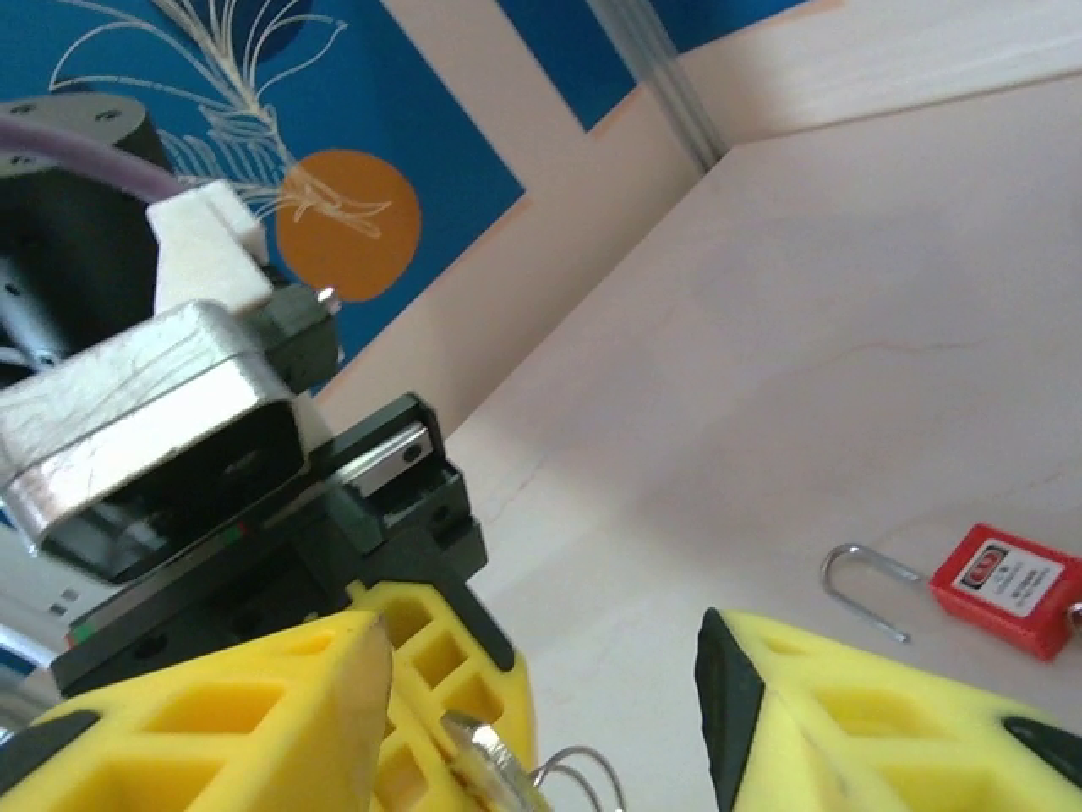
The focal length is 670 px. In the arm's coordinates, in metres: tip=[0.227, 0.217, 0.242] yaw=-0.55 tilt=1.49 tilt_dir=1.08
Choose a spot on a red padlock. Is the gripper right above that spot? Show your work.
Red padlock: pixel (1011, 586)
Spot straight below the gripper: below the picture
Gap right in the picture: about 0.078 m
Gap up in the picture: about 0.124 m
Picture right, in the arm's axes = (cos(yaw), sin(yaw)) = (cos(-0.55), sin(-0.55)) = (0.853, -0.523)
Picture up, in the arm's axes = (-sin(yaw), cos(yaw)) = (0.523, 0.853)
Move = gap right * picture right + gap up * picture up = 0.078 * (0.853, -0.523) + 0.124 * (0.523, 0.853) = (0.131, 0.065) m
Goal = tip + move = (0.227, 0.217) + (0.131, 0.065) = (0.358, 0.282) m
Length of the move = sqrt(0.131^2 + 0.065^2) = 0.146 m
Lined up (within 0.02 m)? 0.146 >= 0.02, so no
